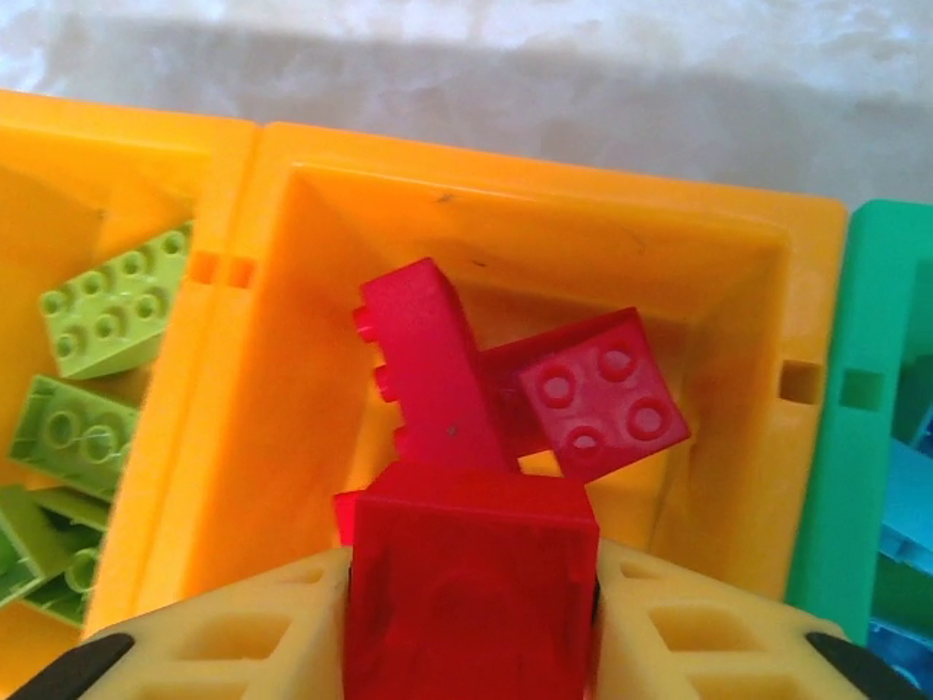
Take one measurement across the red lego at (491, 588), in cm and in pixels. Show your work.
Actual size ~ 3.2 cm
Edges: (351, 580), (593, 595)
Size in pixels = sqrt((593 - 351)**2 + (595 - 580)**2) = 242 px
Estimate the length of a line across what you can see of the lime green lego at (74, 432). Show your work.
Actual size ~ 3.1 cm
Edges: (59, 479), (89, 392)
Size in pixels = sqrt((89 - 59)**2 + (479 - 392)**2) = 92 px
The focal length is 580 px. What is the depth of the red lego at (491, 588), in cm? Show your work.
Distance = focal length * actual size / size in pixels = 580 * 3.2 / 242 = 7.7 cm
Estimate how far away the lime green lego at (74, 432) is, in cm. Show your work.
Distance = focal length * actual size / size in pixels = 580 * 3.1 / 92 = 19.5 cm
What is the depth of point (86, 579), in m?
0.18
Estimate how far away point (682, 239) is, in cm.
11.4
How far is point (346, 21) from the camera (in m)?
0.21
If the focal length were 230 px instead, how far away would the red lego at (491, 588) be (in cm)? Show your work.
Distance = focal length * actual size / size in pixels = 230 * 3.2 / 242 = 3.0 cm
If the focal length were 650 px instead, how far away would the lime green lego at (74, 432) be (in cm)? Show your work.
Distance = focal length * actual size / size in pixels = 650 * 3.1 / 92 = 21.9 cm
